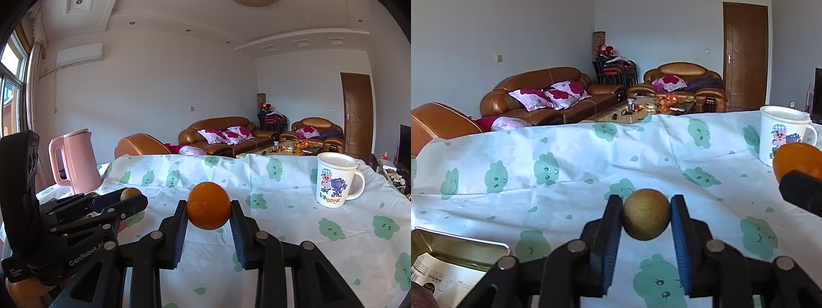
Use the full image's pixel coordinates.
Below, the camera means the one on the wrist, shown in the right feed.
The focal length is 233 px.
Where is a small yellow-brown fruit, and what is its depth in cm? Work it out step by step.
Position in the image: (646, 213)
Edge pixels: (645, 241), (648, 188)
Size in the image = √((648 − 645)² + (241 − 188)²) = 53 px
Real size ≈ 2.6 cm
Depth = focal length × real size / size in the image = 233 × 2.6 / 53 = 11.4 cm
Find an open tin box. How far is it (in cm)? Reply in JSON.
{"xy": [463, 249], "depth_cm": 15.7}
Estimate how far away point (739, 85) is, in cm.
407.1
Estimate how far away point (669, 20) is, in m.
4.01
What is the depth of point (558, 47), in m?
3.42
